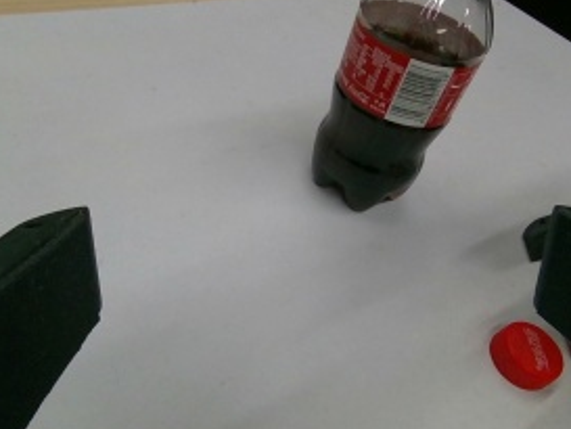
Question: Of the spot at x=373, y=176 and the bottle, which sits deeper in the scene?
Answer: The spot at x=373, y=176

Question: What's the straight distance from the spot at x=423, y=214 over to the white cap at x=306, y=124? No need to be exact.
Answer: Not found

